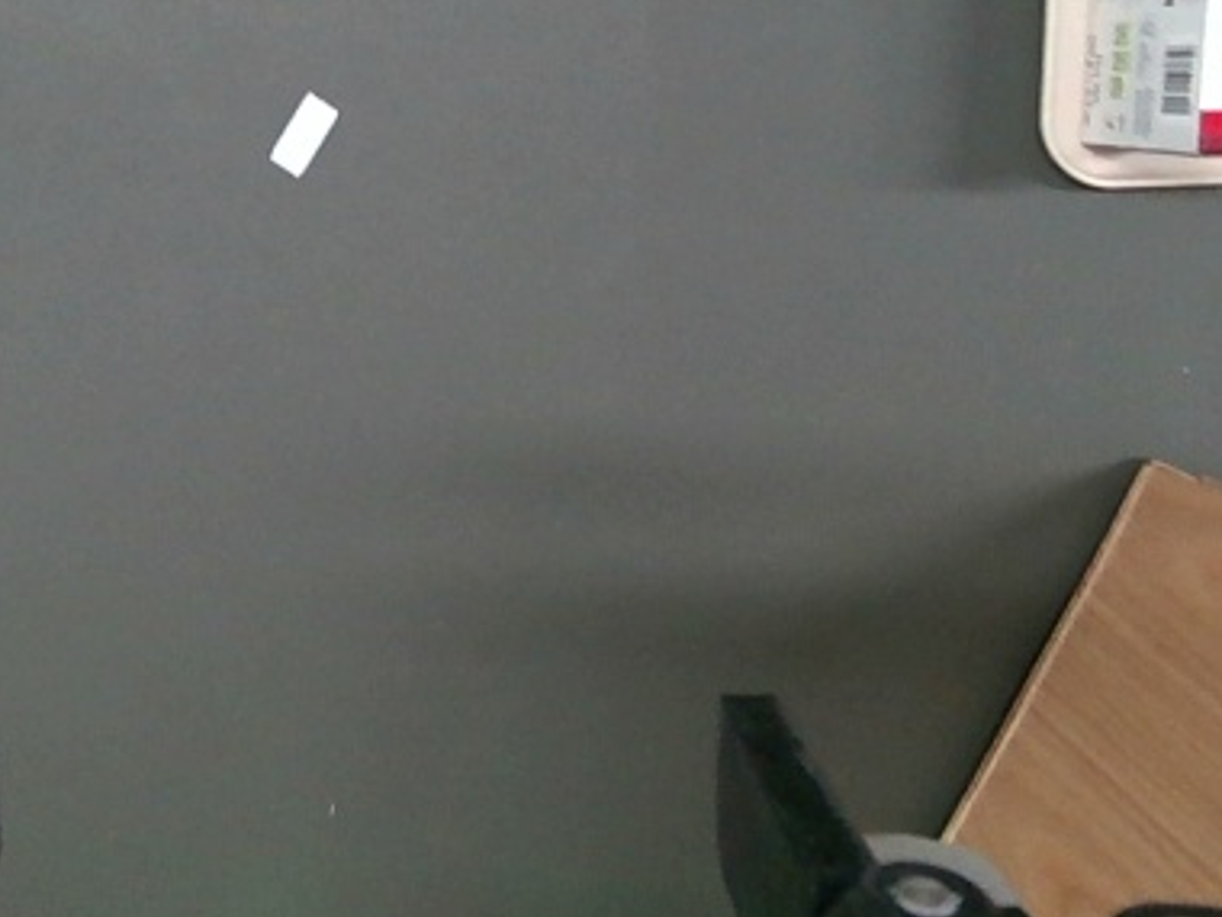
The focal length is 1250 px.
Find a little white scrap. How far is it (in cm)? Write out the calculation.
Location: (303, 133)
Edges: (283, 168), (326, 99)
Apparent size = √((326 − 283)² + (168 − 99)²) = 81 px
Actual size ≈ 3.8 cm
Distance = focal length × actual size / apparent size = 1250 × 3.8 / 81 = 58.6 cm
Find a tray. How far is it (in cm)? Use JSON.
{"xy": [1072, 127], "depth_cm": 59.0}
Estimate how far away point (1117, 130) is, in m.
0.562
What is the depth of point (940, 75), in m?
0.589
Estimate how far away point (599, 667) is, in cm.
64.0
